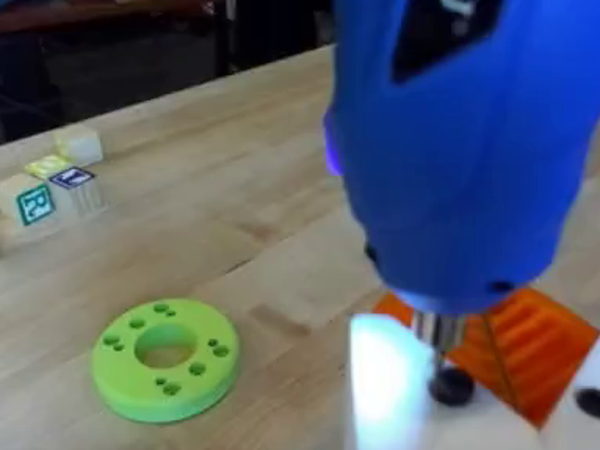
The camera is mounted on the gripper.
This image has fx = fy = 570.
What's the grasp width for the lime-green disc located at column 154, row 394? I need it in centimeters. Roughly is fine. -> 9 centimeters
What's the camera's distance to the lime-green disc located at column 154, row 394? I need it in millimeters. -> 333 millimeters
